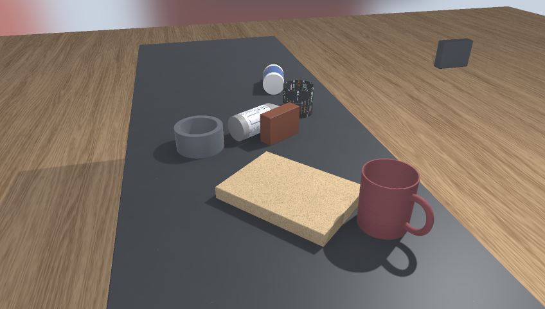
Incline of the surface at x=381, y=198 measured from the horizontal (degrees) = 89
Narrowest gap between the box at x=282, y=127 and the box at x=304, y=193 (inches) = 2.4
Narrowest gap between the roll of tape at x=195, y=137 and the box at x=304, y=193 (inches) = 3.9
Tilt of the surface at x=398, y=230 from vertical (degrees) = 2
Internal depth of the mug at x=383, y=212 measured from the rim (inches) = 3.4
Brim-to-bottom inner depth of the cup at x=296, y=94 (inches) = 2.6
